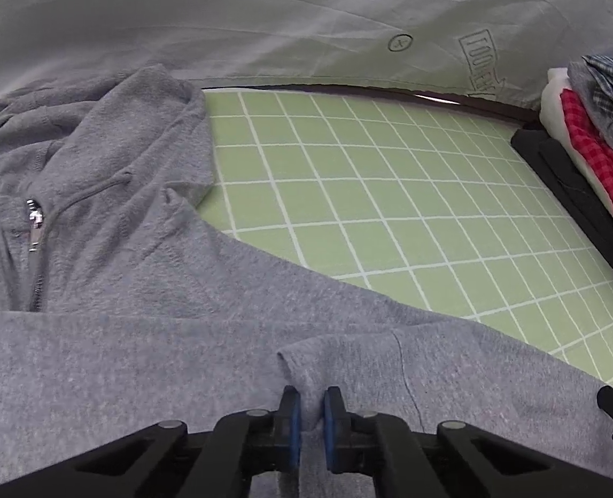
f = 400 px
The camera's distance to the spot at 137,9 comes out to 11.6 in.
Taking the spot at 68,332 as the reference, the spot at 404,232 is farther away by 5.5 in.
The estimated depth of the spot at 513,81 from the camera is 17.5 in.
